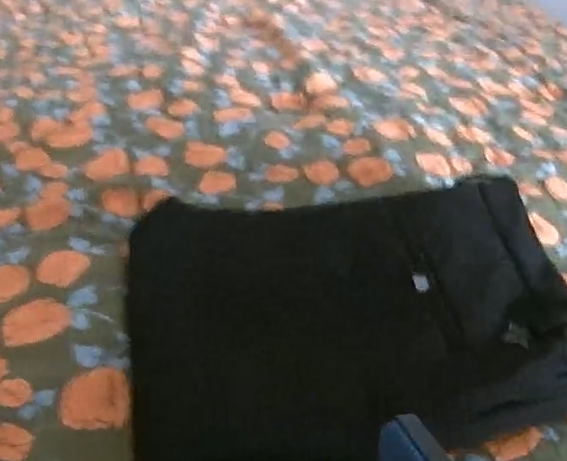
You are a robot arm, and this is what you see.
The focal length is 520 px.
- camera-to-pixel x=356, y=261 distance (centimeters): 39
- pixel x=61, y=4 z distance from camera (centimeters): 111
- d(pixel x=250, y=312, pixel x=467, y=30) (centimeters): 81
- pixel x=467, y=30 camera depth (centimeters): 91
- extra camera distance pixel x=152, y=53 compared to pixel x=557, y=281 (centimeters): 43
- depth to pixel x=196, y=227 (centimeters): 41
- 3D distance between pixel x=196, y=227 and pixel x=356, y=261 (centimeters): 13
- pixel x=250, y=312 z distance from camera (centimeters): 35
